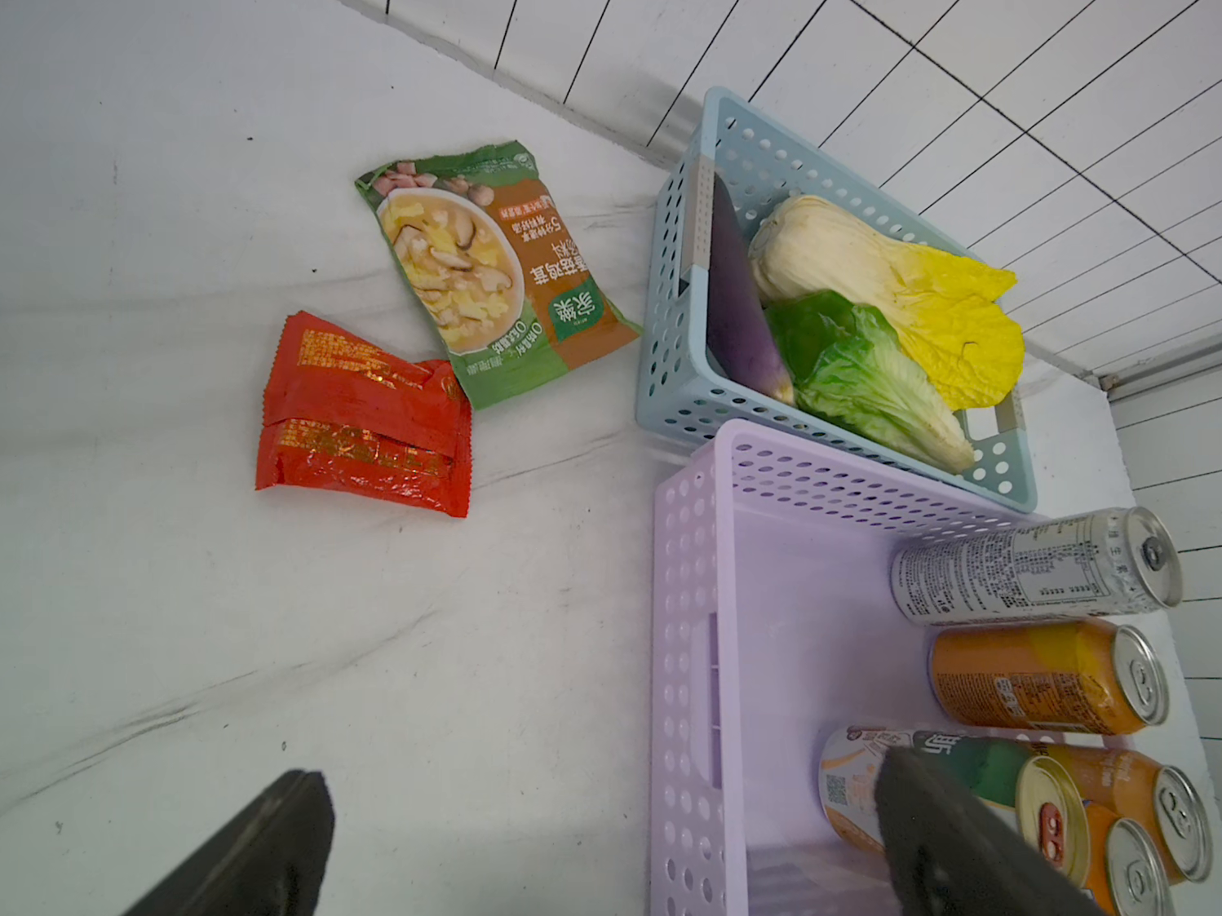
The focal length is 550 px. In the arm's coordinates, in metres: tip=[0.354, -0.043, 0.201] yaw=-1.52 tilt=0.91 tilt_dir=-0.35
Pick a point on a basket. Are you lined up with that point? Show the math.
Basket: at (770, 166)
Where the gripper would land if lowered straight down: (382, 725)
Offset right in the picture ≈ 0.214 m
Offset up in the picture ≈ 0.337 m
Picture right, in the arm's axes = (cos(yaw), sin(yaw)) = (cos(-1.52), sin(-1.52)) = (0.051, -0.999)
Picture up, in the arm's axes = (-sin(yaw), cos(yaw)) = (0.999, 0.051)
Move = offset right × picture right + offset up × picture up = 0.214 × (0.051, -0.999) + 0.337 × (0.999, 0.051) = (0.348, -0.197) m
Target = tip + move = (0.354, -0.043) + (0.348, -0.197) = (0.702, -0.240) m
Distance to move = √(0.348² + (-0.197)²) = 0.400 m
Lined up (within 0.02 m)? 0.400 ≥ 0.02, so no
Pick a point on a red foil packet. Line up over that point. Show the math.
Red foil packet: at (368, 418)
Where the gripper would land if lowered straight down: (382, 725)
Offset right in the picture ≈ -0.025 m
Offset up in the picture ≈ 0.125 m
Picture right, in the arm's axes = (cos(yaw), sin(yaw)) = (cos(-1.52), sin(-1.52)) = (0.051, -0.999)
Picture up, in the arm's axes = (-sin(yaw), cos(yaw)) = (0.999, 0.051)
Move = offset right × picture right + offset up × picture up = -0.025 × (0.051, -0.999) + 0.125 × (0.999, 0.051) = (0.124, 0.031) m
Target = tip + move = (0.354, -0.043) + (0.124, 0.031) = (0.478, -0.012) m
Distance to move = √(0.124² + 0.031²) = 0.128 m
Lined up to begin with (within 0.02 m)? 0.128 ≥ 0.02, so no
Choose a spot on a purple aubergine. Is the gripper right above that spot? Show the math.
Purple aubergine: at (743, 347)
Where the gripper would land if lowered straight down: (382, 725)
Offset right in the picture ≈ 0.182 m
Offset up in the picture ≈ 0.199 m
Picture right, in the arm's axes = (cos(yaw), sin(yaw)) = (cos(-1.52), sin(-1.52)) = (0.051, -0.999)
Picture up, in the arm's axes = (-sin(yaw), cos(yaw)) = (0.999, 0.051)
Move = offset right × picture right + offset up × picture up = 0.182 × (0.051, -0.999) + 0.199 × (0.999, 0.051) = (0.208, -0.172) m
Target = tip + move = (0.354, -0.043) + (0.208, -0.172) = (0.562, -0.215) m
Distance to move = √(0.208² + (-0.172)²) = 0.270 m
Lined up (within 0.02 m)? 0.270 ≥ 0.02, so no
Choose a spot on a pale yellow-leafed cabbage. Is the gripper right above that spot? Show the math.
Pale yellow-leafed cabbage: at (933, 293)
Where the gripper would land if lowered straight down: (382, 725)
Offset right in the picture ≈ 0.328 m
Offset up in the picture ≈ 0.258 m
Picture right, in the arm's axes = (cos(yaw), sin(yaw)) = (cos(-1.52), sin(-1.52)) = (0.051, -0.999)
Picture up, in the arm's axes = (-sin(yaw), cos(yaw)) = (0.999, 0.051)
Move = offset right × picture right + offset up × picture up = 0.328 × (0.051, -0.999) + 0.258 × (0.999, 0.051) = (0.274, -0.315) m
Target = tip + move = (0.354, -0.043) + (0.274, -0.315) = (0.628, -0.358) m
Distance to move = √(0.274² + (-0.315)²) = 0.417 m
Lined up (within 0.02 m)? 0.417 ≥ 0.02, so no
